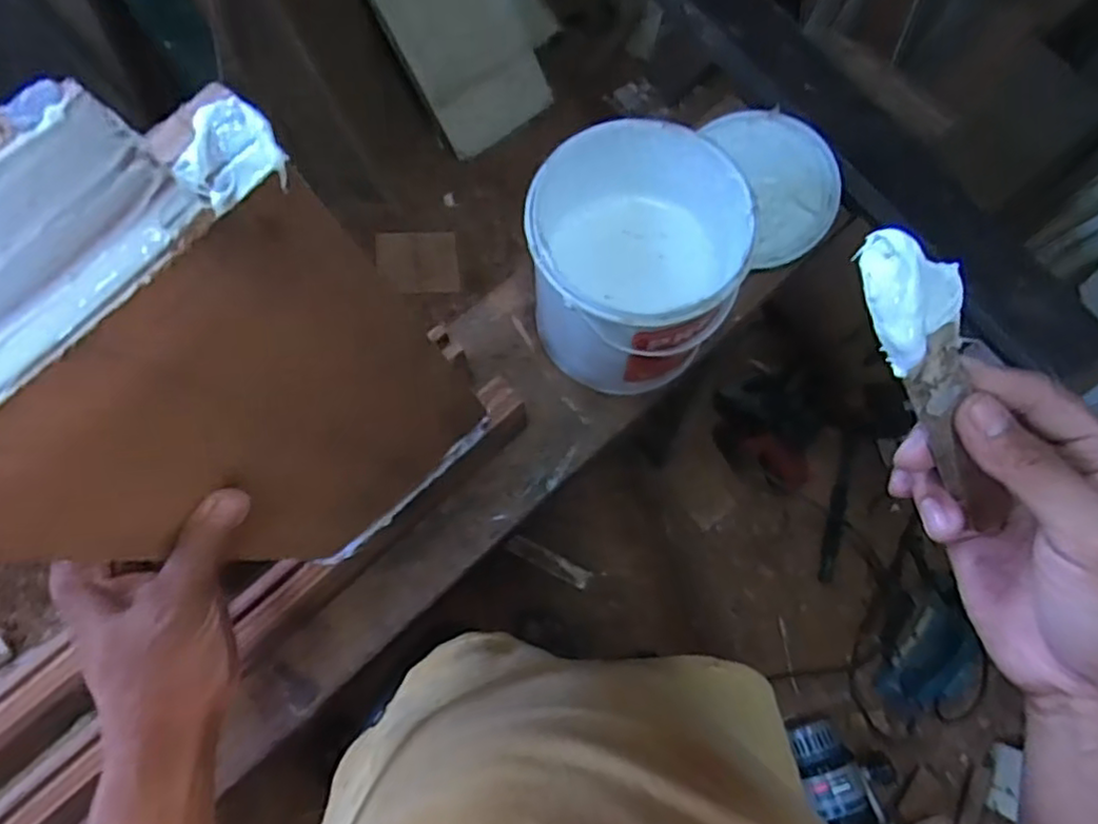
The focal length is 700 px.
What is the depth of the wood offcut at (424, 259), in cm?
131.7
